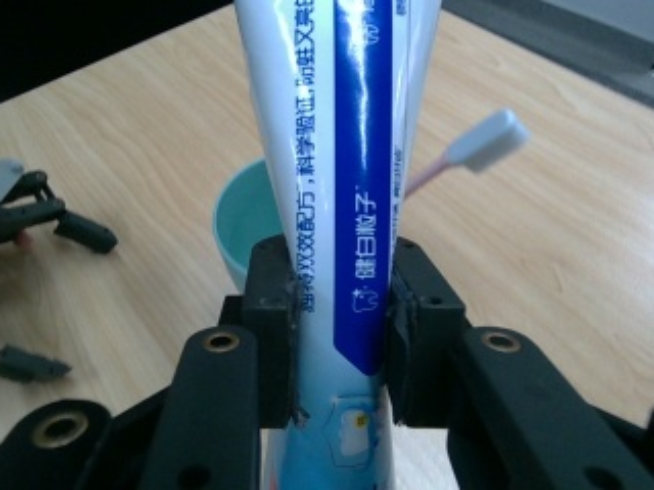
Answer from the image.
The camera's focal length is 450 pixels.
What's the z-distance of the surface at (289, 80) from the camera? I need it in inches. about 2.9 in
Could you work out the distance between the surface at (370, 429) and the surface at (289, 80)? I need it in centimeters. about 6.6 cm
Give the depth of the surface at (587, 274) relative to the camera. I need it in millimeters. about 311 mm
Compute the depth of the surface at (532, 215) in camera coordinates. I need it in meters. about 0.340 m
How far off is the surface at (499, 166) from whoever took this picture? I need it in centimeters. about 36.9 cm
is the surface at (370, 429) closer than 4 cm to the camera no
